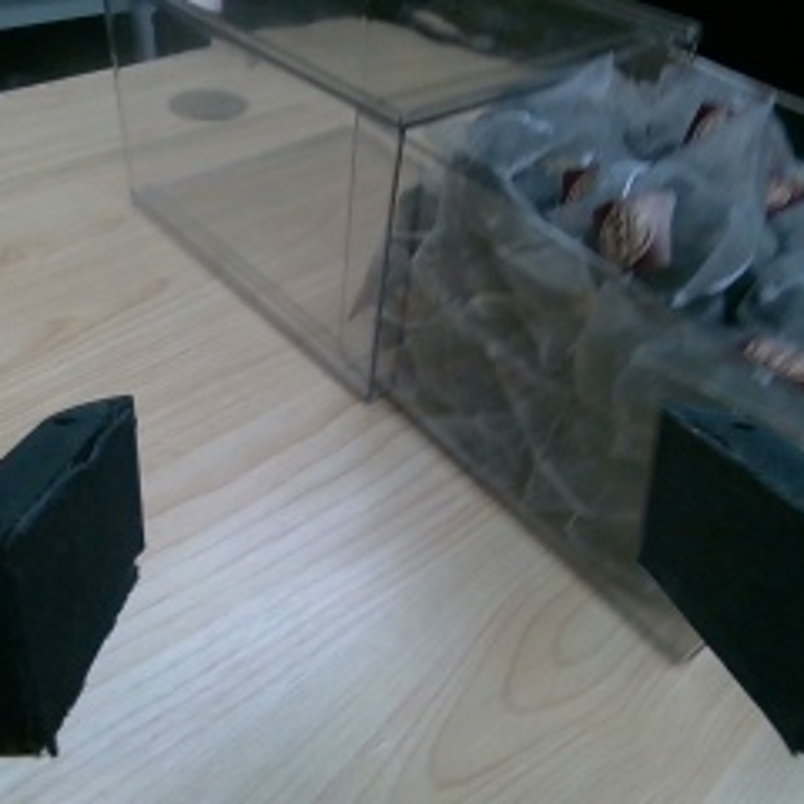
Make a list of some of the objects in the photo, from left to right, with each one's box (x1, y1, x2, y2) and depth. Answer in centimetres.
1. clear plastic bag: [442, 164, 596, 368], 19.0 cm
2. clear plastic bag: [513, 117, 630, 214], 20.4 cm
3. clear plastic bag: [590, 161, 770, 308], 17.0 cm
4. clear plastic bag: [626, 64, 770, 161], 24.0 cm

